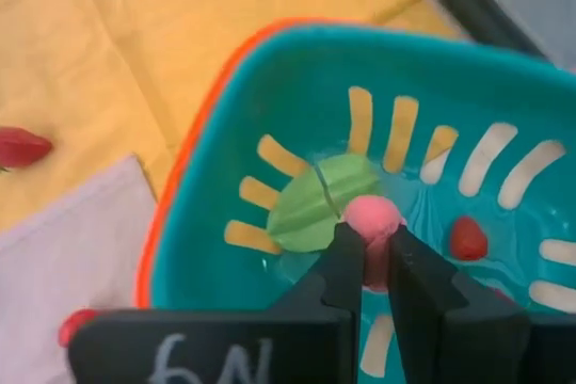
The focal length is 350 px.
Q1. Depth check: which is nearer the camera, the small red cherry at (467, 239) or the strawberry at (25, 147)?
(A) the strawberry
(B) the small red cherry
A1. (B) the small red cherry

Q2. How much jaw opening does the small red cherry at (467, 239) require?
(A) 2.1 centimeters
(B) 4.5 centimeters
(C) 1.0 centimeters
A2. (A) 2.1 centimeters

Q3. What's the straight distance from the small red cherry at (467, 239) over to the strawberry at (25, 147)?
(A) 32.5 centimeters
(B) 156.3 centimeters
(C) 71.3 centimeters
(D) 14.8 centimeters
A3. (A) 32.5 centimeters

